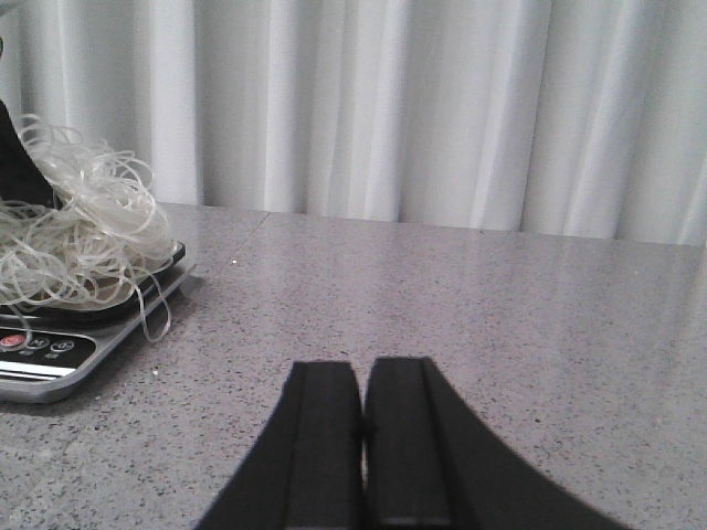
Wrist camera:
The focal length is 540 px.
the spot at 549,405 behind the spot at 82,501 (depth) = 0.097 metres.
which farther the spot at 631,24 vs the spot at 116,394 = The spot at 631,24.
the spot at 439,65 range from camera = 0.674 metres.
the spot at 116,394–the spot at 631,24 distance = 0.637 metres.
